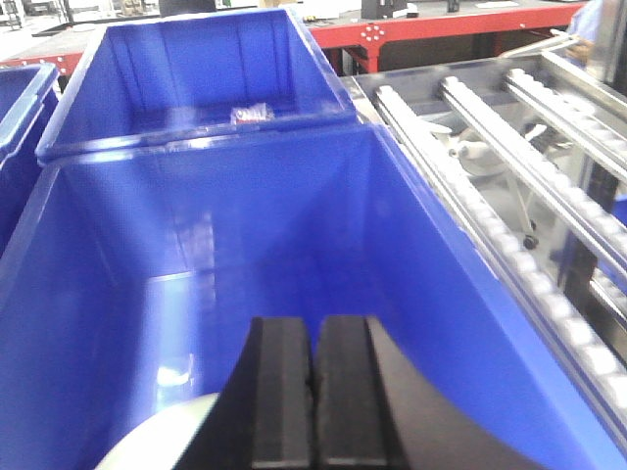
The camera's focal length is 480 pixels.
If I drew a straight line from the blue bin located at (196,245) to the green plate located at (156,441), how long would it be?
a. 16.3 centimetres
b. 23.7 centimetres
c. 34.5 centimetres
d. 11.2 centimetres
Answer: b. 23.7 centimetres
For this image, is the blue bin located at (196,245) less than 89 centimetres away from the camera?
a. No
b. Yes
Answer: b. Yes
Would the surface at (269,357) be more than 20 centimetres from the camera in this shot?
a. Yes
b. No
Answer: b. No
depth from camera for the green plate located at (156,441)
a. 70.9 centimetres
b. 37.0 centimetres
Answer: b. 37.0 centimetres
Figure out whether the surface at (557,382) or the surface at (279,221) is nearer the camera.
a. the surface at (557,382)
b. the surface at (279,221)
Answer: a. the surface at (557,382)
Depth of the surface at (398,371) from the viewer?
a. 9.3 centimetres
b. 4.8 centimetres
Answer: a. 9.3 centimetres
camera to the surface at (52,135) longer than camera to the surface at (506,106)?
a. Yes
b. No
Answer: b. No
